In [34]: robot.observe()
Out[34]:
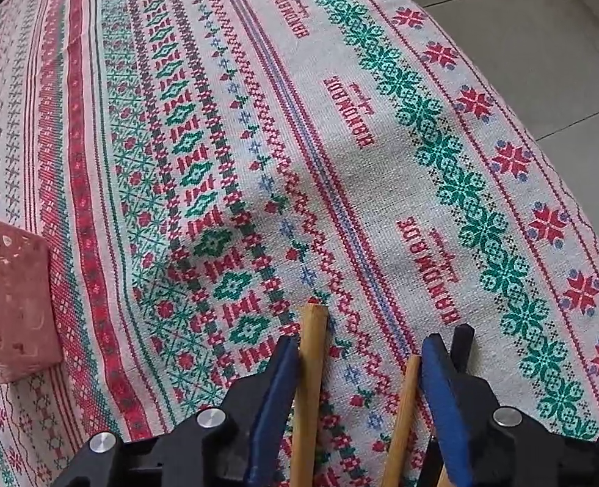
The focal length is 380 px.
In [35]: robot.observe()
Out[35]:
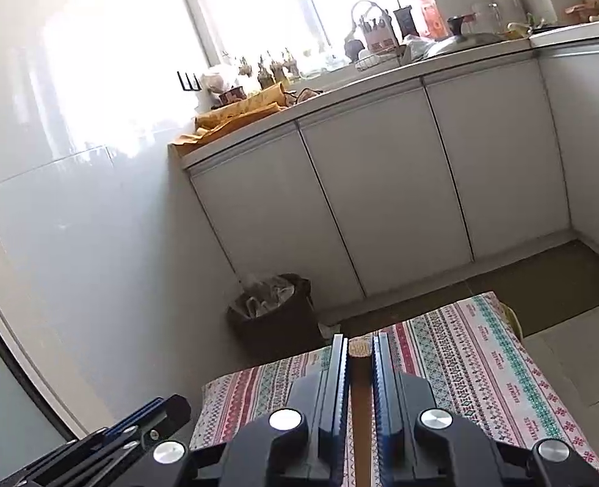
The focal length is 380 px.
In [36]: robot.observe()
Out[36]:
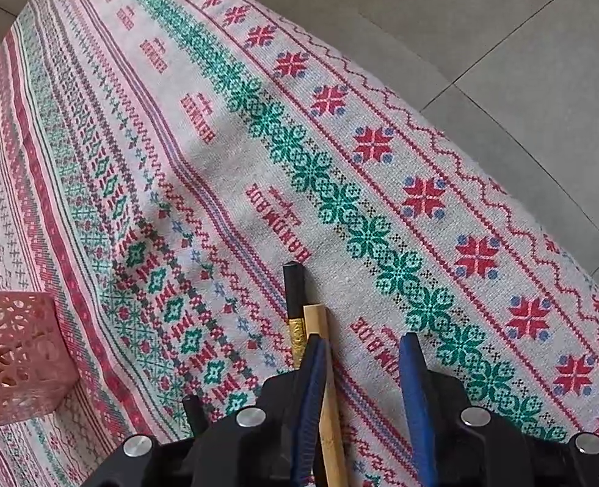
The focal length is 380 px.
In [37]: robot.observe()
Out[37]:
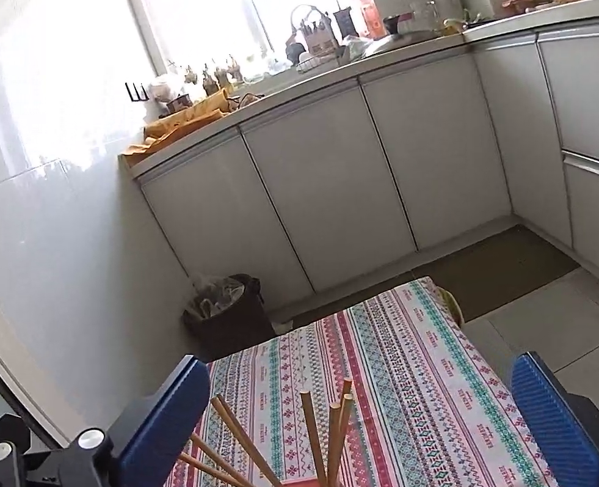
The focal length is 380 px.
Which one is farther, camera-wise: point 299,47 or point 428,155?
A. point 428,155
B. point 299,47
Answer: B
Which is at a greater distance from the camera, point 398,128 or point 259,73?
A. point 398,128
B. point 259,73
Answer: B
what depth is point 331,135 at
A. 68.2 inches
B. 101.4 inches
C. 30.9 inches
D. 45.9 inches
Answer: D
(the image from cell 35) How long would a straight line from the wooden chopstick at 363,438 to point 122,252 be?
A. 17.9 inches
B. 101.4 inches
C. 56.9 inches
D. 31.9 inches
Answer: D
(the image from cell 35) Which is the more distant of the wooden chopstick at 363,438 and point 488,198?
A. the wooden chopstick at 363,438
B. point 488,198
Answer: B
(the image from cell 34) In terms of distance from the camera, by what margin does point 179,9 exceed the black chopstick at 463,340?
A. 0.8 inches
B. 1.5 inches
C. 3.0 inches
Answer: C
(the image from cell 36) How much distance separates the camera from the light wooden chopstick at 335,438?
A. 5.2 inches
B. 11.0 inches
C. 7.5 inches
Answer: A
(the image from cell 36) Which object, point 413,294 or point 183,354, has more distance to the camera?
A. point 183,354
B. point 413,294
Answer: A
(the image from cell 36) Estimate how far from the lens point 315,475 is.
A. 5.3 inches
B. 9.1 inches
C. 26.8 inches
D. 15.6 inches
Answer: A
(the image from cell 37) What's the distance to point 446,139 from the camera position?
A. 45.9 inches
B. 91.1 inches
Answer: A
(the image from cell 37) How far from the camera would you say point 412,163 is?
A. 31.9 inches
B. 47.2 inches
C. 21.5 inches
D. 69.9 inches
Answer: B
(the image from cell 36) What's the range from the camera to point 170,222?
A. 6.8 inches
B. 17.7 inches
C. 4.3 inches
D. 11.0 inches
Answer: A
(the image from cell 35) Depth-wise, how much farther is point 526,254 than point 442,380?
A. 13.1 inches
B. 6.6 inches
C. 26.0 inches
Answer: C
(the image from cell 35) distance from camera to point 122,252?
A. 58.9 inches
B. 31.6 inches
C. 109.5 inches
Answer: B
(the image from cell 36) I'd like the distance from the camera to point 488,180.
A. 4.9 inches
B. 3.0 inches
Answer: A
